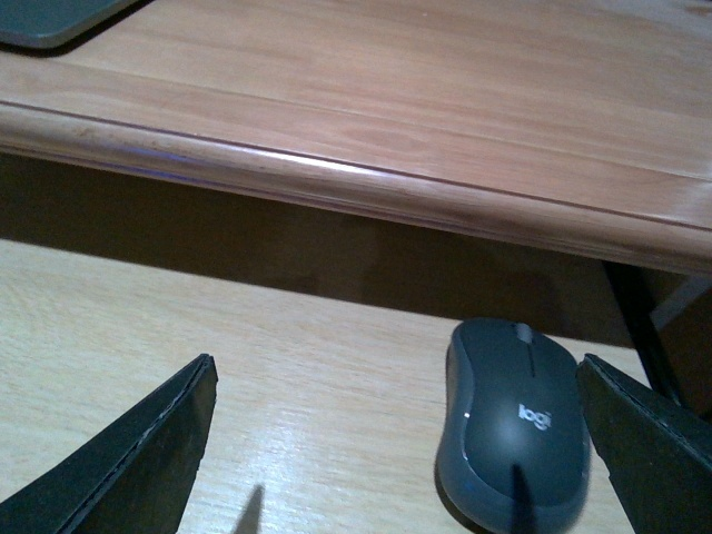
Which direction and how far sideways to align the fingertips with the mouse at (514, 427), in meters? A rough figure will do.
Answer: About 0.05 meters right.
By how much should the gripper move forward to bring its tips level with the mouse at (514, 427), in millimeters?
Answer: Around 35 millimeters to go.
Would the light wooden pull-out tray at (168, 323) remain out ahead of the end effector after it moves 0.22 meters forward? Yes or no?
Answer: No
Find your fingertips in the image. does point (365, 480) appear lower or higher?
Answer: In the image, point (365, 480) appears lower than the fingertips.
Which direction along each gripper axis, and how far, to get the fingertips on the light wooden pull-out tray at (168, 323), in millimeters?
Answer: Go 99 millimeters left, 59 millimeters down and 97 millimeters forward.
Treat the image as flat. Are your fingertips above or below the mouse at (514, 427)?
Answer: The fingertips appear above the mouse at (514, 427) in the image.
